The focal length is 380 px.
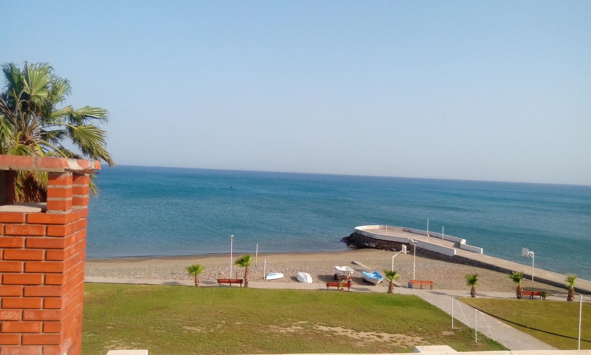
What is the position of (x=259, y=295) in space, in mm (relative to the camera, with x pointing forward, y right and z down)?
(18422, -1765, 5707)

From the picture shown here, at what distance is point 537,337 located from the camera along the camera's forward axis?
1390 centimetres

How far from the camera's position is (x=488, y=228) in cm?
6631

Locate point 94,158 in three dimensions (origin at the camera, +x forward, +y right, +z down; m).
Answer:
(8.92, -4.73, -0.45)

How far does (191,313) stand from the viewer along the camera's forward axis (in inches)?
593

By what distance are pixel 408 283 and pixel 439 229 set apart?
43.5 metres

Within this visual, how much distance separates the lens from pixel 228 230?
185ft

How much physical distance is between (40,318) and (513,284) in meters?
31.0

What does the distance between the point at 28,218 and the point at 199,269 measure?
18709 mm

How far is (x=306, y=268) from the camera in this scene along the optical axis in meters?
31.9

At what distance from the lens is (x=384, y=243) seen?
47219 mm

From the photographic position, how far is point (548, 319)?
16.5 m

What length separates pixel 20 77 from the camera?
7.87 m

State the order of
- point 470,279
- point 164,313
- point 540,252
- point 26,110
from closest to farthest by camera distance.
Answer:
point 26,110, point 164,313, point 470,279, point 540,252

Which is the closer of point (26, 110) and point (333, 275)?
point (26, 110)

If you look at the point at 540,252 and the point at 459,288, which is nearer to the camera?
the point at 459,288

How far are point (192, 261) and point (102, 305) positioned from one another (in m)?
21.2

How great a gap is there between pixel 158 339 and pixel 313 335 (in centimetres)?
510

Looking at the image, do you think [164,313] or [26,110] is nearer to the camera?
[26,110]

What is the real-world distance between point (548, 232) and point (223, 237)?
5404cm

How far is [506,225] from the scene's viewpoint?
237 feet

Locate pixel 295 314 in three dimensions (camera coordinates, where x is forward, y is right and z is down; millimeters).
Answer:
(15516, 8, 5576)

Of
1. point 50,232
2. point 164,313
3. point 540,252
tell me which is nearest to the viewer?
point 50,232
